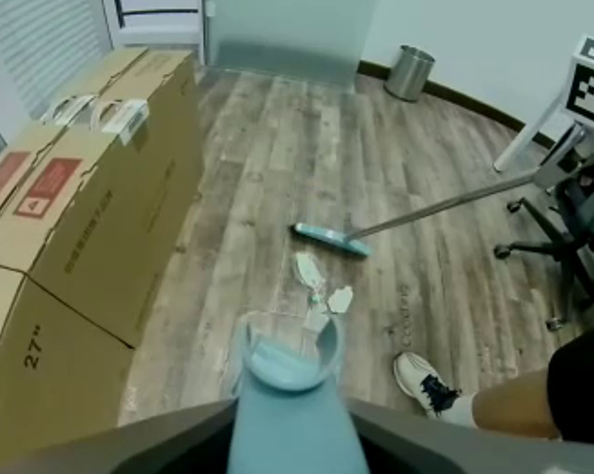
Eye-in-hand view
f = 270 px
Q: What distance is the surface at (x=513, y=244) from the camera at in centimeters? Tell me briefly.
A: Maybe 98.9 centimetres.
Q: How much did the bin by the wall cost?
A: The photo can't tell me that.
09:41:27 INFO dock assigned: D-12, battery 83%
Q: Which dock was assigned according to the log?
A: D-12
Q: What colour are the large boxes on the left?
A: Light brown.
Q: Report the depth value at the big cardboard boxes located at (x=42, y=325). In centimeters, please. Tell me briefly.
A: 27.6 centimetres, roughly.
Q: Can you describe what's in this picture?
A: A blue tool is held over a wood-look floor with scraps of white litter, a long-handled sweeping tool, cardboard boxes on the left, and a person's leg and an office chair on the right.
